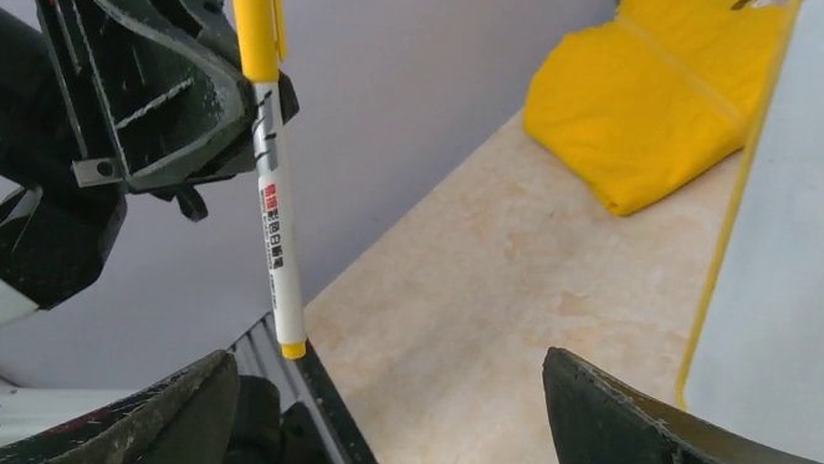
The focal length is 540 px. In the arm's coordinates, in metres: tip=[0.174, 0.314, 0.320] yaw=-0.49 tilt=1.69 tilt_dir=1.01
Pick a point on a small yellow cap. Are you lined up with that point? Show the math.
Small yellow cap: pixel (293, 351)
Going straight down, the gripper lands: below the image
Error right in the image ≈ -0.053 m
Error up in the image ≈ 0.038 m
Image right, in the arm's axes = (cos(yaw), sin(yaw)) = (cos(-0.49), sin(-0.49)) = (0.882, -0.471)
Image up, in the arm's axes = (-sin(yaw), cos(yaw)) = (0.471, 0.882)
Move = error right × image right + error up × image up = -0.053 × (0.882, -0.471) + 0.038 × (0.471, 0.882) = (-0.029, 0.058) m
Target = tip + move = (0.174, 0.314) + (-0.029, 0.058) = (0.145, 0.372) m
Distance to move = √((-0.029)² + 0.058²) = 0.065 m
Lined up (within 0.02 m)? 0.065 ≥ 0.02, so no
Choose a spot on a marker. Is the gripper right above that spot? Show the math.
Marker: pixel (275, 194)
Going straight down, the gripper lands: below the image
Error right in the image ≈ -0.026 m
Error up in the image ≈ 0.059 m
Image right, in the arm's axes = (cos(yaw), sin(yaw)) = (cos(-0.49), sin(-0.49)) = (0.882, -0.471)
Image up, in the arm's axes = (-sin(yaw), cos(yaw)) = (0.471, 0.882)
Move = error right × image right + error up × image up = -0.026 × (0.882, -0.471) + 0.059 × (0.471, 0.882) = (0.005, 0.064) m
Target = tip + move = (0.174, 0.314) + (0.005, 0.064) = (0.179, 0.378) m
Distance to move = √(0.005² + 0.064²) = 0.064 m
Lined up (within 0.02 m)? 0.064 ≥ 0.02, so no
